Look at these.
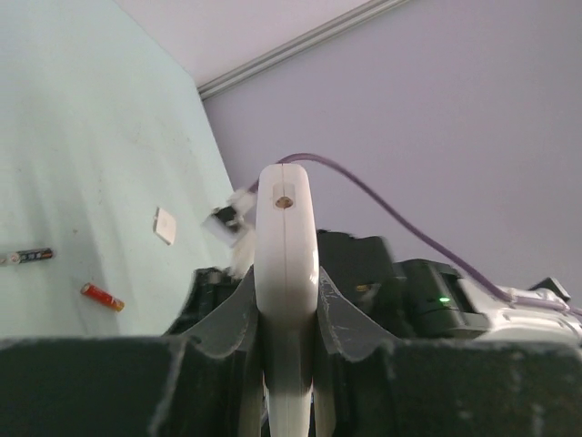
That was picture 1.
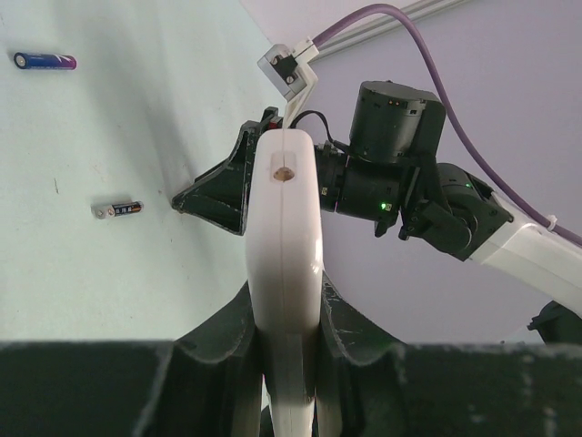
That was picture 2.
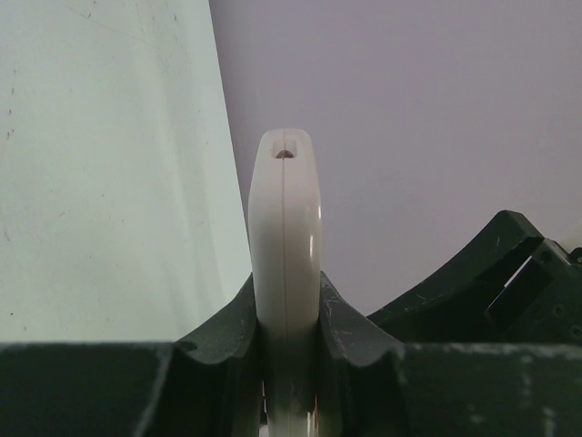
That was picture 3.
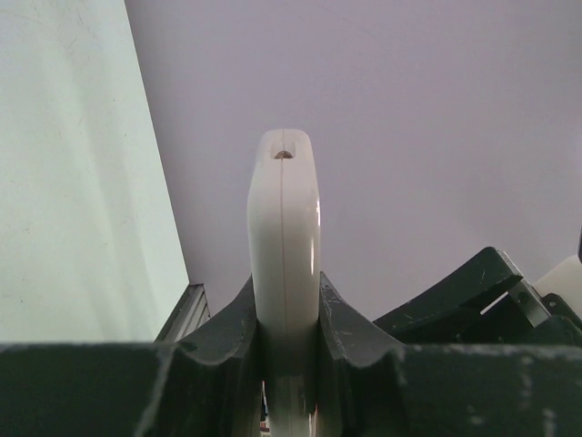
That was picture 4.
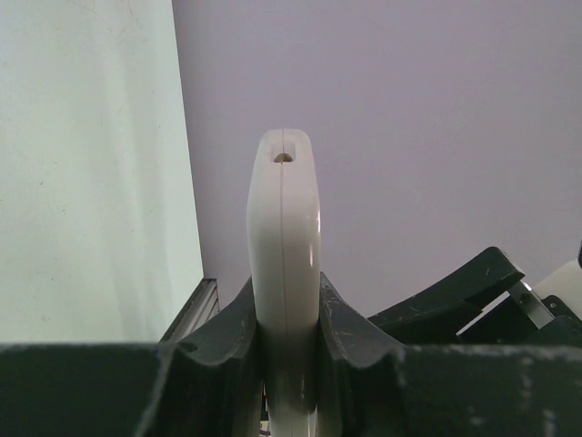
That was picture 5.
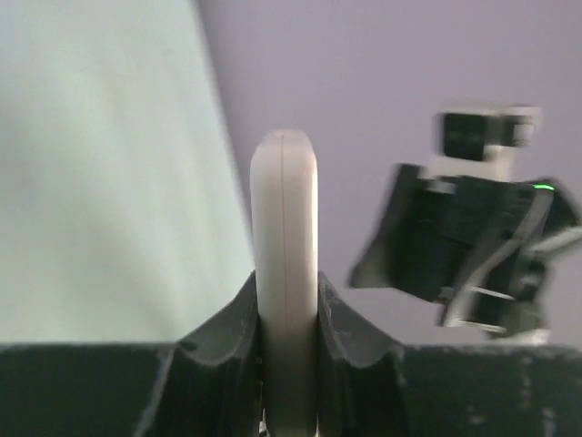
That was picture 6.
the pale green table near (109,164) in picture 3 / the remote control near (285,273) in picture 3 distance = 291 mm
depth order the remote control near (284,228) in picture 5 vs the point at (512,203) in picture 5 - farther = The point at (512,203) in picture 5
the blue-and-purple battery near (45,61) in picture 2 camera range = 247 mm
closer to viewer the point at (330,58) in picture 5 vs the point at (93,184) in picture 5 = The point at (93,184) in picture 5
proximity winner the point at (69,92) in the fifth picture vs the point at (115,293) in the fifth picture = The point at (69,92) in the fifth picture
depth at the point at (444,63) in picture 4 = 686 mm
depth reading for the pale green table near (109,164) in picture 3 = 316 mm
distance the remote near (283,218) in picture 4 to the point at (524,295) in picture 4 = 155 mm
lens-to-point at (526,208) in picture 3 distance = 680 mm
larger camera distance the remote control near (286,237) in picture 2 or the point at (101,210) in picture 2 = The point at (101,210) in picture 2
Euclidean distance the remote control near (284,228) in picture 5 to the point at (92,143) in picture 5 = 344 mm
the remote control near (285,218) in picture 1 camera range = 105 mm
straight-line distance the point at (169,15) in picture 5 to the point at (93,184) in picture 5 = 391 mm
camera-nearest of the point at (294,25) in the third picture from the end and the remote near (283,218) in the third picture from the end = The remote near (283,218) in the third picture from the end
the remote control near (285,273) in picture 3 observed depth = 84 mm
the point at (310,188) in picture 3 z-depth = 85 mm
